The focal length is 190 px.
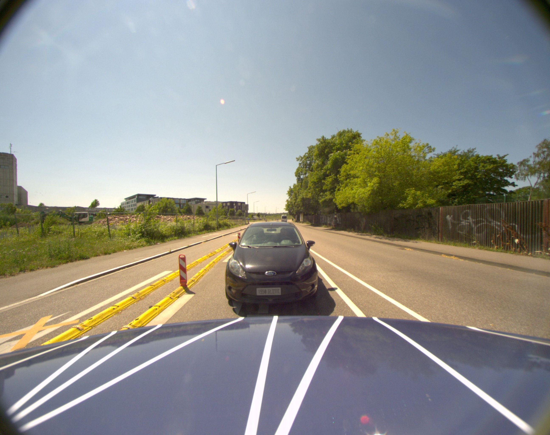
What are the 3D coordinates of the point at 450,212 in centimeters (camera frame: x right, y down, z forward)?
(935, -39, 1037)

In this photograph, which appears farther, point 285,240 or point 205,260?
point 205,260

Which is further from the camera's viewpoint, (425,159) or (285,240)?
(425,159)

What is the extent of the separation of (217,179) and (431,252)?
2221 centimetres

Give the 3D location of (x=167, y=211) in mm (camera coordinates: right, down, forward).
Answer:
(-35799, -2814, 63639)

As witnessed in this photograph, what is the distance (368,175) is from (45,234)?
2580 centimetres

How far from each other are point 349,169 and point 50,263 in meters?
20.5

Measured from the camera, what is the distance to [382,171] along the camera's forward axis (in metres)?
15.2

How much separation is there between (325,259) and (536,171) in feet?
238

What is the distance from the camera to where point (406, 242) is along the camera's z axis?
12.3 metres

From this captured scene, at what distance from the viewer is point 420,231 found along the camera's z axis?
12344 millimetres

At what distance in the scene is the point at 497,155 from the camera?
44355 mm

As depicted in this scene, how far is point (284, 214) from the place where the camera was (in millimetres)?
64497

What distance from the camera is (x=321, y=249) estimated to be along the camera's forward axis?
10304 mm

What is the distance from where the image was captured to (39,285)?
5023 millimetres

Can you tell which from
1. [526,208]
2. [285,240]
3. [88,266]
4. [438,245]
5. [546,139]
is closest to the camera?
[285,240]

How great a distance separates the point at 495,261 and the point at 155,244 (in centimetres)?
1615

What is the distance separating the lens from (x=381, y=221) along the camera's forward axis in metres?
16.2

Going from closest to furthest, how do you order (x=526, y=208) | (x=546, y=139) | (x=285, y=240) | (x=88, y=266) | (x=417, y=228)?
(x=285, y=240)
(x=88, y=266)
(x=526, y=208)
(x=417, y=228)
(x=546, y=139)

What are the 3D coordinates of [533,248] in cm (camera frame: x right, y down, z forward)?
(962, 108, 720)

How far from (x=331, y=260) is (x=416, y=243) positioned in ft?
23.9

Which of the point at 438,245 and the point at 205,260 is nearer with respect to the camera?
the point at 205,260

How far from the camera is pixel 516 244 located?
759 cm
